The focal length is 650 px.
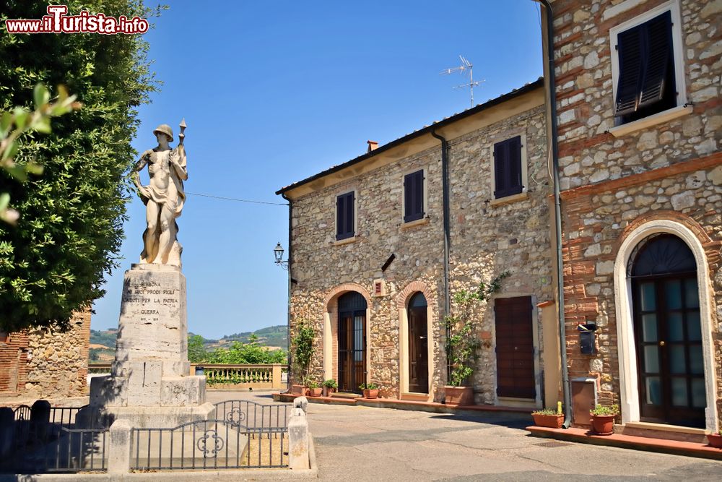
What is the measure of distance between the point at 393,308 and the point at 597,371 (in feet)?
24.2

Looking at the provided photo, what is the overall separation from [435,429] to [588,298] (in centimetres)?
367

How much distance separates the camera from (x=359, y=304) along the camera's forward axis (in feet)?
60.1

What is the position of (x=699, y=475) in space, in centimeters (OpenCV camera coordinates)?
(384, 266, 734)

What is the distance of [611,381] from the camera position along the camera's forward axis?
32.2ft

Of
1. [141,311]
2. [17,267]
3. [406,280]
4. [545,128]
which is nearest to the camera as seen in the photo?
[17,267]

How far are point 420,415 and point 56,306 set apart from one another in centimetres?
897

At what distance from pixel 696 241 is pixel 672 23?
10.7 ft

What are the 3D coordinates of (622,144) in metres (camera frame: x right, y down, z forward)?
(4.02, -1.48, 9.95)

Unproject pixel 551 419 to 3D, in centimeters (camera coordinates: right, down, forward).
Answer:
(306, 287, 1041)

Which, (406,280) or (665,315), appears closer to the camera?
(665,315)

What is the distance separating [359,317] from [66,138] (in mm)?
12266

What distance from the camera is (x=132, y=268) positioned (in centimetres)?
931

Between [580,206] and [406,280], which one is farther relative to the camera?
[406,280]

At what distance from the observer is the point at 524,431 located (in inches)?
440

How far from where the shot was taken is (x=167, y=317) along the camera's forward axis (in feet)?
30.0

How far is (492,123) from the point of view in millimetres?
14664

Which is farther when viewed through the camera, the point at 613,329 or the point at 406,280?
the point at 406,280

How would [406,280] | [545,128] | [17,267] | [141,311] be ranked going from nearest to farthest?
[17,267] < [141,311] < [545,128] < [406,280]

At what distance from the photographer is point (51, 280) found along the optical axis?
664 centimetres

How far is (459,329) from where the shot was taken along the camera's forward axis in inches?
585

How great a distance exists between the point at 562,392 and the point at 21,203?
8.40m

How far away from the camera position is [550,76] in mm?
11203
